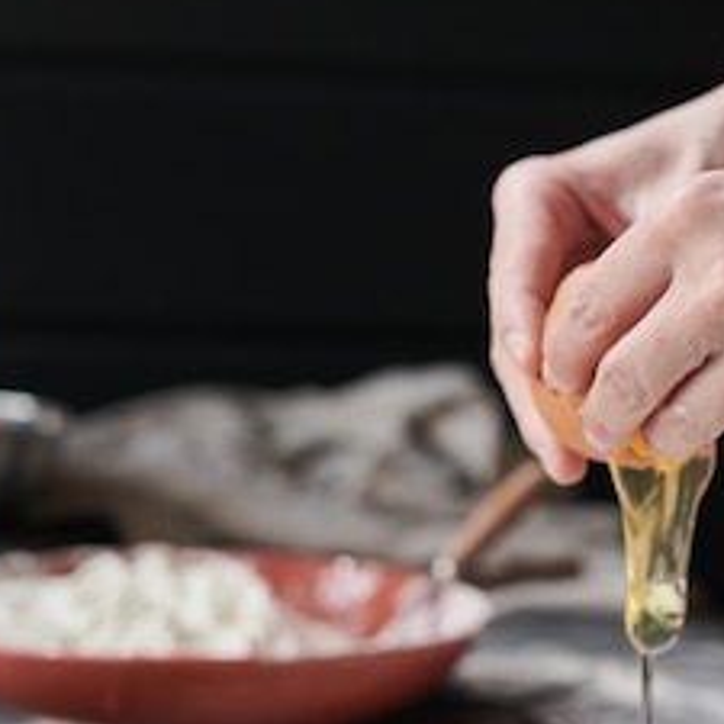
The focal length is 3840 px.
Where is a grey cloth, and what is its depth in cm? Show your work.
Position in the image: (291, 461)
Endpoints: (53, 481), (516, 448)
Apparent span = √((516 − 53)² + (481 − 448)²) = 464 px
True span ≈ 25.3 cm
Distance from the camera = focal length × true span ÷ apparent span = 3840 × 25.3 ÷ 464 = 209.4 cm
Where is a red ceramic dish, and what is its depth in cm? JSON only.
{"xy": [246, 680], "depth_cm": 153.2}
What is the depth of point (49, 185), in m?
2.51
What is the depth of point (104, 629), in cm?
162.7
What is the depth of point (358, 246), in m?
2.56
